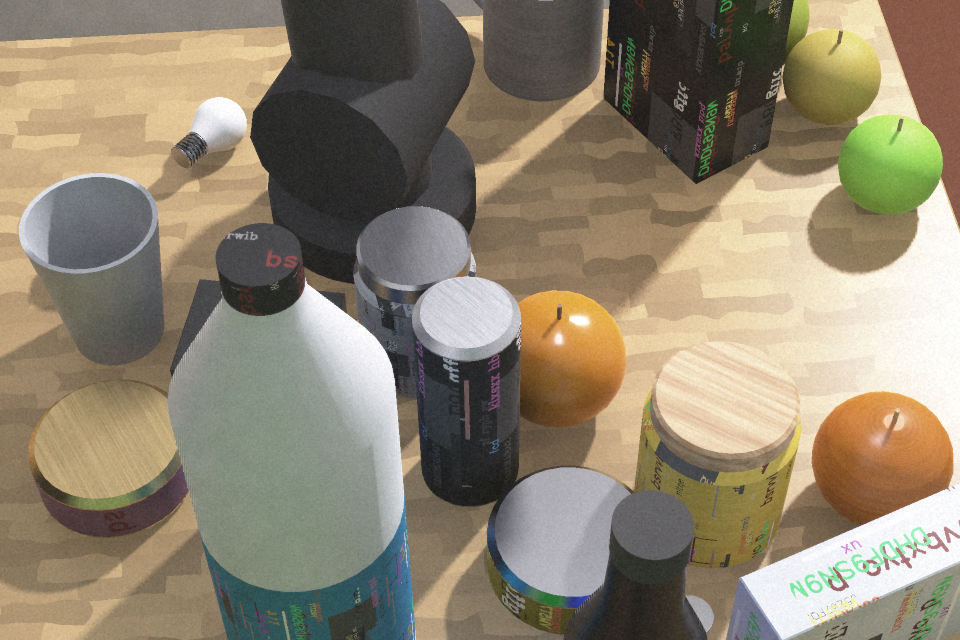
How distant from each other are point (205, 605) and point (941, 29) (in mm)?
1869

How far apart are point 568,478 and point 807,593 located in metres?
0.149

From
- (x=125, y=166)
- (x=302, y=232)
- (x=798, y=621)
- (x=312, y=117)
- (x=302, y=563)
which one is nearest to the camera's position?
(x=302, y=563)

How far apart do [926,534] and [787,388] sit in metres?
0.095

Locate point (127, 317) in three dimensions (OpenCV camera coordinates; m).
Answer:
(-0.196, -0.001, 0.899)

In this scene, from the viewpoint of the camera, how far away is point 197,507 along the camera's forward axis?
0.645m

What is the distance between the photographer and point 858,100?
1021mm

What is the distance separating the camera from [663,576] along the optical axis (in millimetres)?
588

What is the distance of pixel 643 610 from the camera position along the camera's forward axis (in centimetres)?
60.6

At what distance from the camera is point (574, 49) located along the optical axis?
104.6 cm

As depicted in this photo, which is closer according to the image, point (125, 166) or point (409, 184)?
point (409, 184)

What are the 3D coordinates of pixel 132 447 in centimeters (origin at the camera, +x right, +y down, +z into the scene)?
(-18.3, 6.7, 85.2)

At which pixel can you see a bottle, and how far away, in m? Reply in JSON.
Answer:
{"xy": [293, 455], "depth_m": 0.595}

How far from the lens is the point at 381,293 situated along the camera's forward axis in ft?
2.789

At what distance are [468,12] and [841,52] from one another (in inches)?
18.33

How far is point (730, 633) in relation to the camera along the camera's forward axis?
30.73 inches

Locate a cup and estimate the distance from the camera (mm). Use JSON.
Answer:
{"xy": [93, 236], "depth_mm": 928}

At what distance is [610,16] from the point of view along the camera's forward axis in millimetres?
1019

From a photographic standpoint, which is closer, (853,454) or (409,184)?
(853,454)
